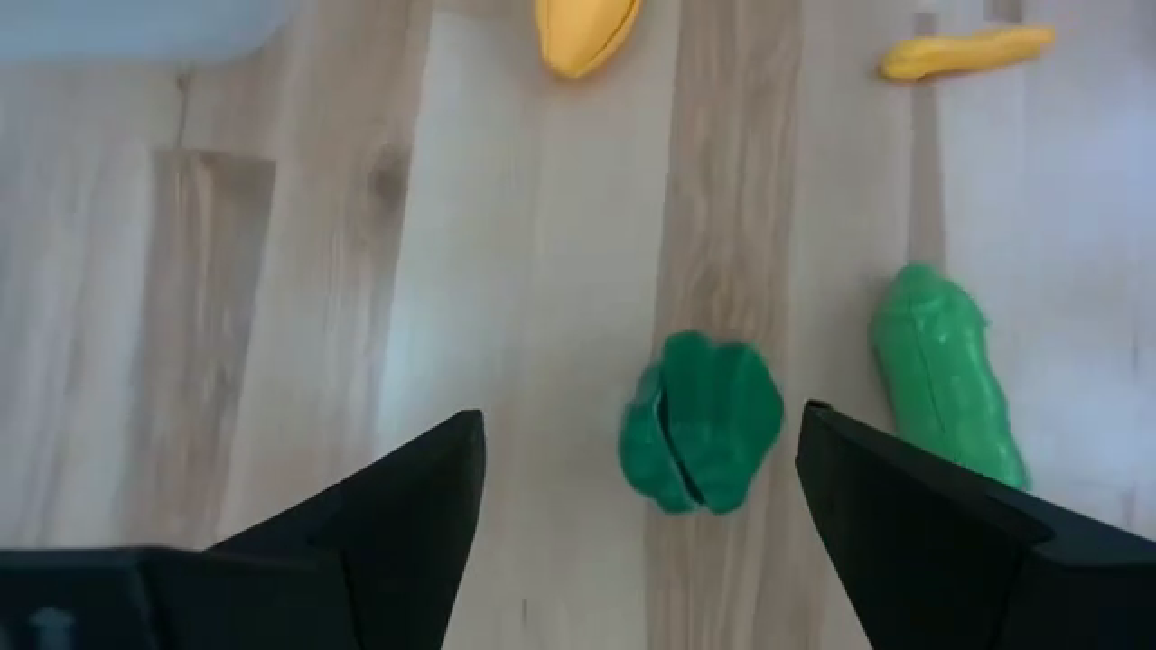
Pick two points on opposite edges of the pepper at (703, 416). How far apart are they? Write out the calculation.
True span: about 5.1 cm
Edge pixels: (659, 506), (741, 343)
Span in the image = sqrt((741 - 659)^2 + (506 - 343)^2) = 182 px
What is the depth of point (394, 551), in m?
0.068
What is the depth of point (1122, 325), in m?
0.215
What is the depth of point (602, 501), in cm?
19.3
